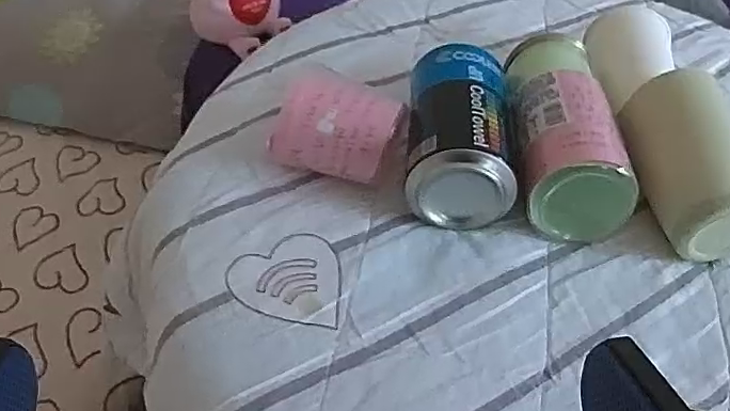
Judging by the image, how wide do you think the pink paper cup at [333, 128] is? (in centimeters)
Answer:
The width of the pink paper cup at [333, 128] is 6.6 cm.
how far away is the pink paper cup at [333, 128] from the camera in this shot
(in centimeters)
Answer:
The pink paper cup at [333, 128] sits 38.3 cm from the camera.
